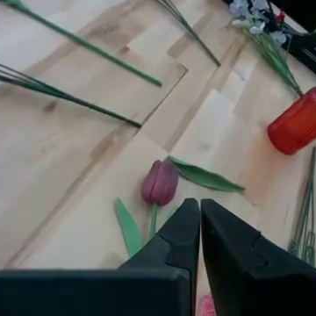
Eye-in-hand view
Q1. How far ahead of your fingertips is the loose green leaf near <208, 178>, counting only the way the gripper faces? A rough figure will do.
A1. 20 centimetres.

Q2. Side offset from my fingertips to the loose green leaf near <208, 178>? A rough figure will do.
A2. Probably 3 centimetres to the right.

